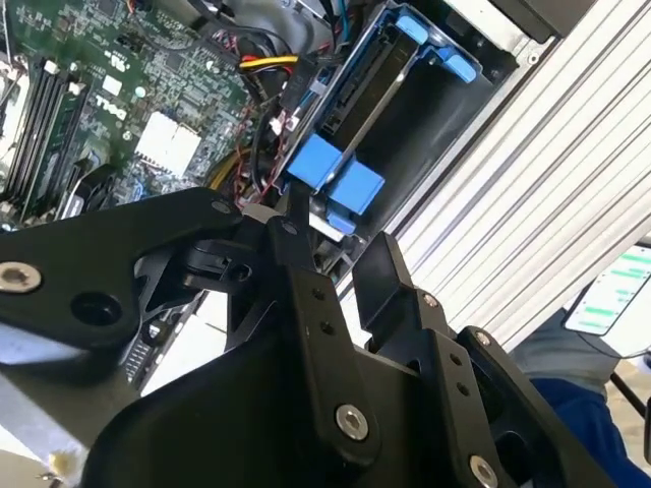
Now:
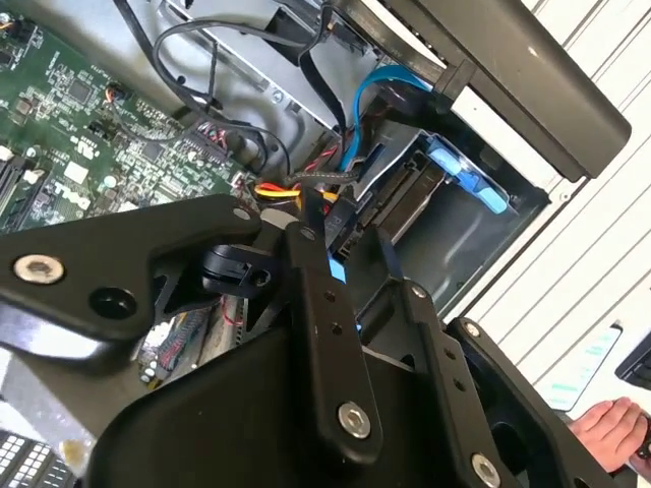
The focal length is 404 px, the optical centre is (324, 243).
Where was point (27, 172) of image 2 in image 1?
[72, 84]
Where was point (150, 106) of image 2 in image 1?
[168, 17]
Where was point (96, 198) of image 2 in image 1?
[130, 109]
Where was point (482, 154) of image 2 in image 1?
[448, 19]
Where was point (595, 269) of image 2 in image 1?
[625, 176]
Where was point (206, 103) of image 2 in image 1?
[217, 10]
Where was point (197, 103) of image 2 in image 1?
[211, 11]
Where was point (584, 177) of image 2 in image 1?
[553, 37]
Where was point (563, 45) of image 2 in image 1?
out of view
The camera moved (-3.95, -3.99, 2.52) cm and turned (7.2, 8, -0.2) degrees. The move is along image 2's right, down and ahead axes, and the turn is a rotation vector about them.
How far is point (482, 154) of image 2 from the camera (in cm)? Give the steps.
Same point in image 1: (448, 19)
Lens distortion: small
Without the rotation = (448, 19) rotated by (-7.2, -8, 0.2) degrees = (384, 87)
Parallax in x = 384 − 482 = -98 px
Pixels from centre = 384 − 324 = 60 px
Depth = (focal length × move right − pixels from centre × move ahead) / parallax = (404 × (-3.95) − 60 × 2.52) / (-98) = (-1595.8 − 151.2) / (-98) = -1747 / (-98) = 17.8 cm
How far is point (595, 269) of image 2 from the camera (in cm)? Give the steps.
Same point in image 1: (625, 176)
Lens distortion: small
Without the rotation = (625, 176) rotated by (-7.2, -8, 0.2) degrees = (542, 232)
Parallax in x = 542 − 595 = -53 px
Pixels from centre = 542 − 324 = 218 px
Depth = (focal length × move right − pixels from centre × move ahead) / parallax = (404 × (-3.95) − 218 × 2.52) / (-53) = (-1595.8 − 549.36) / (-53) = -2145.16 / (-53) = 40.5 cm
